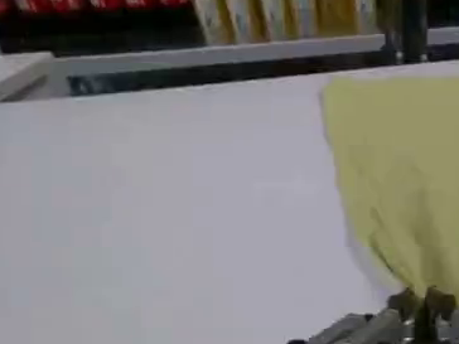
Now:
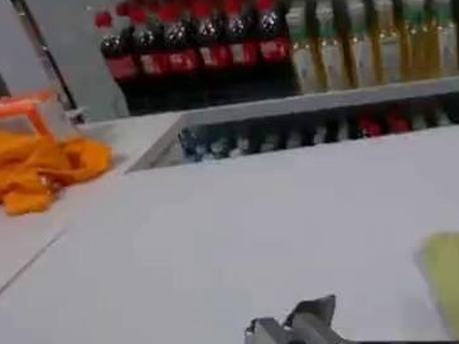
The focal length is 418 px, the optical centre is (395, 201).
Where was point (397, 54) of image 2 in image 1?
[311, 7]
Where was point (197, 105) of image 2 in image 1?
[87, 52]
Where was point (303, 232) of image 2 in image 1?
[121, 169]
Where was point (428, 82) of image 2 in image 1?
[343, 39]
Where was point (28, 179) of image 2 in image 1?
out of view
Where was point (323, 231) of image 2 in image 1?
[144, 168]
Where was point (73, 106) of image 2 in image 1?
out of view
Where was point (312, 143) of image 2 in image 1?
hidden
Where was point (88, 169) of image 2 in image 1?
out of view
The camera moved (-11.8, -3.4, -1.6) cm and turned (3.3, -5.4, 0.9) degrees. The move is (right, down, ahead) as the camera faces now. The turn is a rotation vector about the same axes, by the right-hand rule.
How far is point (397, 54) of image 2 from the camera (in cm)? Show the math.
Match in image 1: (311, 7)
Lens distortion: small
Without the rotation = (311, 7) rotated by (-3.3, 5.4, -0.9) degrees = (350, 39)
Disparity in x = 350 - 397 = -47 px
Pixels from centre = 350 - 395 = -45 px
Depth = (focal length × move right - pixels from centre × move ahead) / disparity = (418 × (-11.8) - (-45) × (-1.6)) / (-47) = (-4932.4 - 72) / (-47) = -5004.4 / (-47) = 106.5 cm
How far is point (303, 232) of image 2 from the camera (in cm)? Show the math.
Match in image 1: (121, 169)
Lens distortion: small
Without the rotation = (121, 169) rotated by (-3.3, 5.4, -0.9) degrees = (175, 198)
Disparity in x = 175 - 303 = -128 px
Pixels from centre = 175 - 395 = -220 px
Depth = (focal length × move right - pixels from centre × move ahead) / disparity = (418 × (-11.8) - (-220) × (-1.6)) / (-128) = (-4932.4 - 352) / (-128) = -5284.4 / (-128) = 41.3 cm
